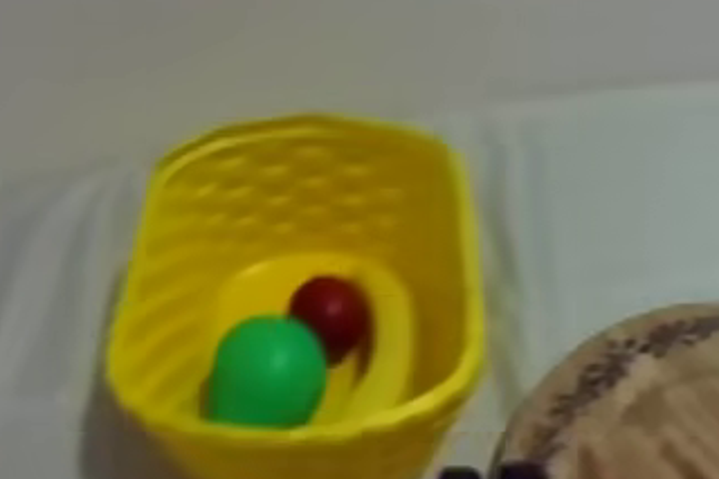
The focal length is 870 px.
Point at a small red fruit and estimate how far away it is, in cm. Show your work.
Position in the image: (331, 313)
Edge pixels: (309, 279), (366, 349)
Size in the image = √((366 - 309)² + (349 - 279)²) = 90 px
True size ≈ 5.8 cm
Depth = focal length · true size / size in the image = 870 · 5.8 / 90 = 56.1 cm
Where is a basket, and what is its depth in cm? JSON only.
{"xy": [290, 468], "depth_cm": 43.0}
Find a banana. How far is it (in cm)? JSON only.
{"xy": [387, 349], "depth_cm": 54.7}
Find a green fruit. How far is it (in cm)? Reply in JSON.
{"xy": [268, 372], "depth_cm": 47.5}
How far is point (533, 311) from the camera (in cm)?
60.0
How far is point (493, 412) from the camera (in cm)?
54.3
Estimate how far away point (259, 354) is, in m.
0.48
